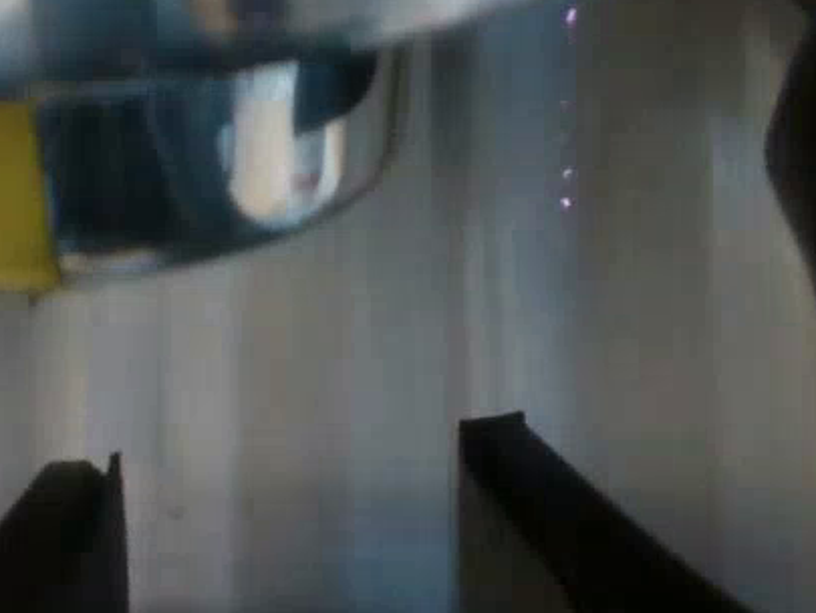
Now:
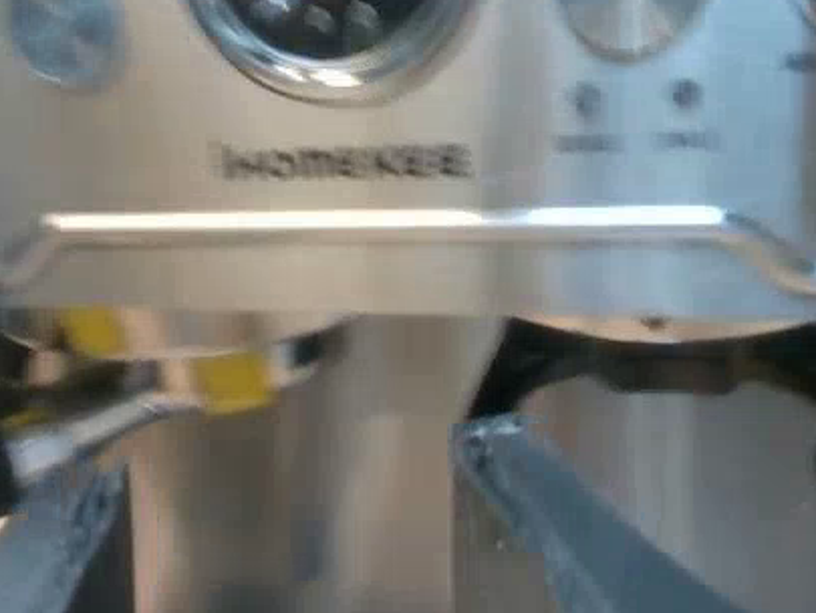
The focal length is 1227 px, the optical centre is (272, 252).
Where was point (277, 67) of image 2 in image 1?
out of view
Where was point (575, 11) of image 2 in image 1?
out of view
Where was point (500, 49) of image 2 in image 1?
out of view
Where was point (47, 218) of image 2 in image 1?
out of view
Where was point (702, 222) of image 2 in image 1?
out of view
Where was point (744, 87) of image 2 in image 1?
out of view
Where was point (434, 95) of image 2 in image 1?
out of view
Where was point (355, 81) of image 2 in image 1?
out of view
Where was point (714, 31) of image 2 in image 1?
out of view
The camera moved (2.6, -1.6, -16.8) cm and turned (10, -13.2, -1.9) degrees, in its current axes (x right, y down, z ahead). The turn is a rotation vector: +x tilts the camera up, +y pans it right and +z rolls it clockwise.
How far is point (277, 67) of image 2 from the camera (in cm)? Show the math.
In image 1: out of view, so can't triangulate
Estimated depth ≈ 18.9 cm
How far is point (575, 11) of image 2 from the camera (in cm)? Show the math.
In image 1: out of view, so can't triangulate
Estimated depth ≈ 17.3 cm
